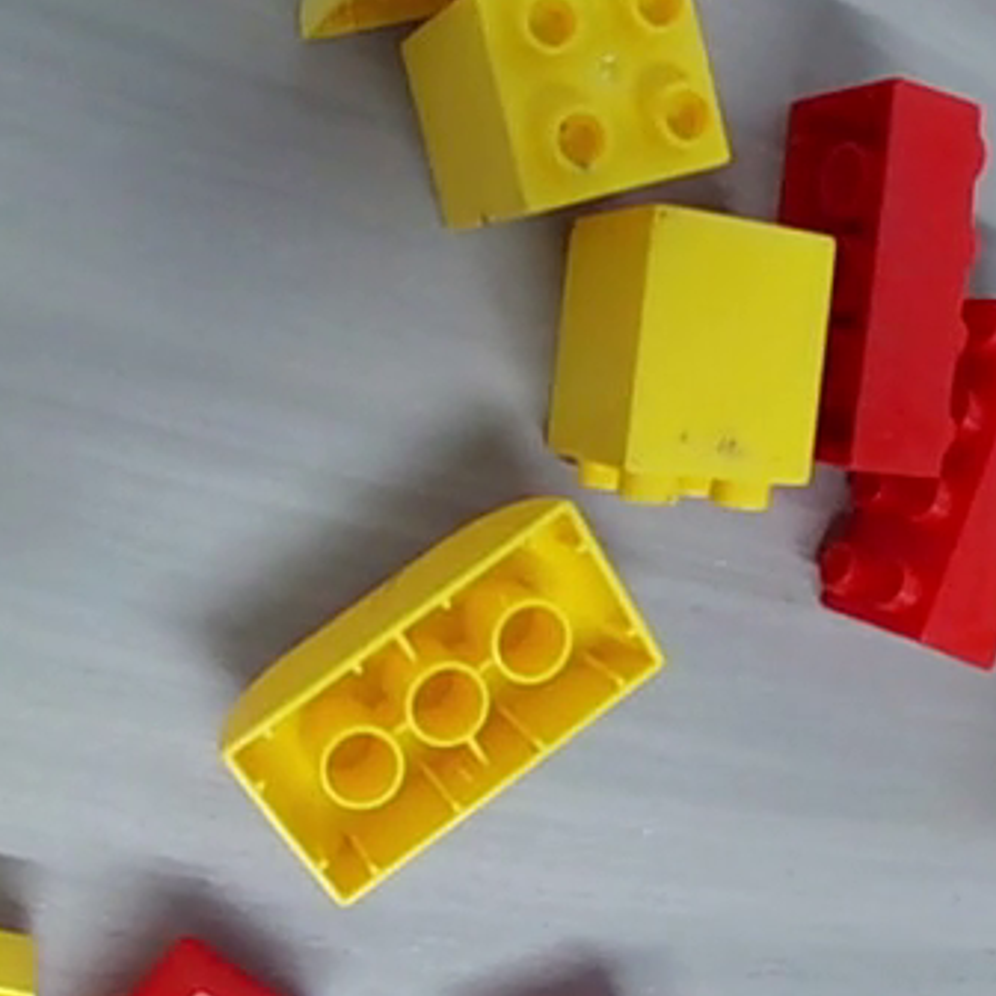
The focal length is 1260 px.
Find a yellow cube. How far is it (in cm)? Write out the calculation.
Location: (689, 351)
Endpoints: (674, 503), (704, 211)
Size in pixels = sqrt((704 - 674)^2 + (503 - 211)^2) = 294 px
Actual size: about 4.3 cm
Depth = focal length * actual size / size in pixels = 1260 * 4.3 / 294 = 18.4 cm
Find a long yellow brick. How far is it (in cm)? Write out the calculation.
Location: (443, 698)
Endpoints: (267, 817), (607, 562)
Size in pixels = sqrt((607 - 267)^2 + (817 - 562)^2) = 425 px
Actual size: about 6.4 cm
Depth = focal length * actual size / size in pixels = 1260 * 6.4 / 425 = 19.0 cm
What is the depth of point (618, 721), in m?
0.220
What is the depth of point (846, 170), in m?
0.206
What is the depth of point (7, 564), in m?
0.170
